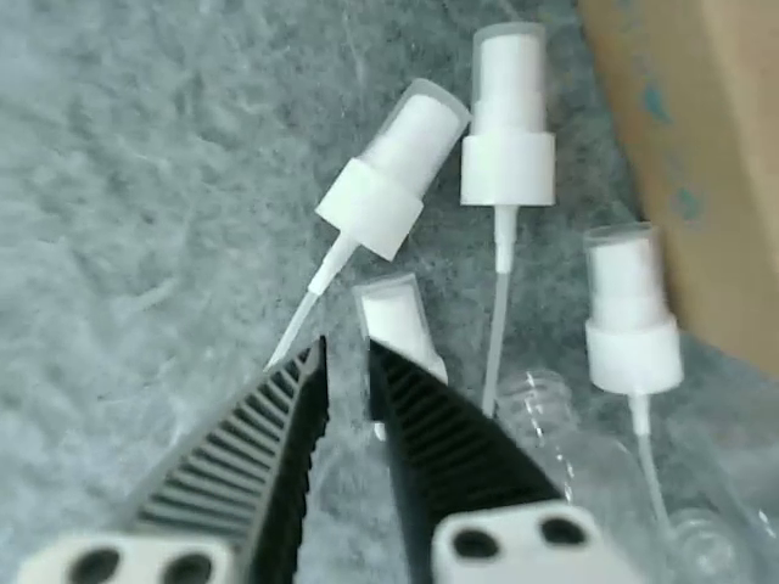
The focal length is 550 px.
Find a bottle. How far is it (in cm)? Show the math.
Location: (590, 467)
Endpoints: (514, 383), (664, 548)
Apparent size = sqrt((664 - 514)**2 + (548 - 383)**2) = 223 px
True size ~ 6.9 cm
Depth = focal length * true size / apparent size = 550 * 6.9 / 223 = 17.0 cm
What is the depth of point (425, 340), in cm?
15.5
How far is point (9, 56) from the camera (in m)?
0.149
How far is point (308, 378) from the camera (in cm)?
11.6
